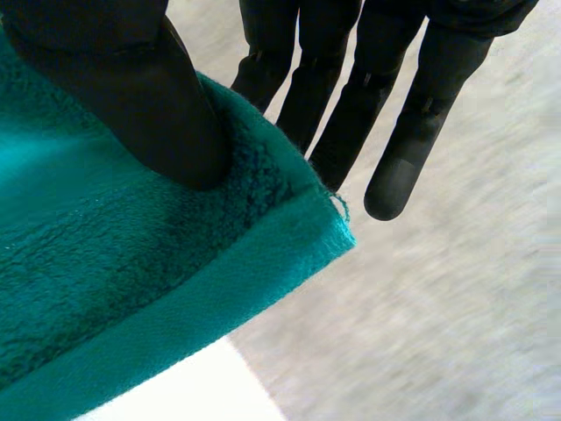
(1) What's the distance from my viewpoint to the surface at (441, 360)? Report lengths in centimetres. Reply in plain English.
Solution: 51.8 centimetres, roughly.
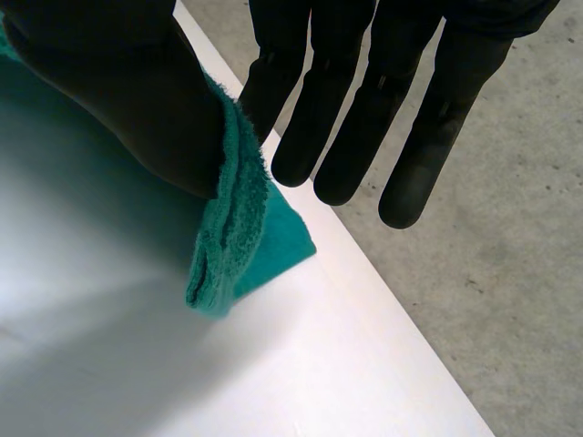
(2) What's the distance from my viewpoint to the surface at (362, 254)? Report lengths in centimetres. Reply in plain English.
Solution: 58.4 centimetres, roughly.
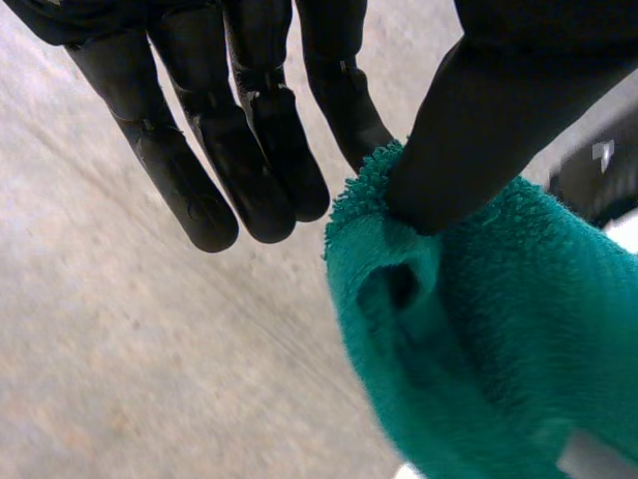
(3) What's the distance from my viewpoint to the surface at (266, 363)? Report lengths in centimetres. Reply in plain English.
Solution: 66.9 centimetres, roughly.
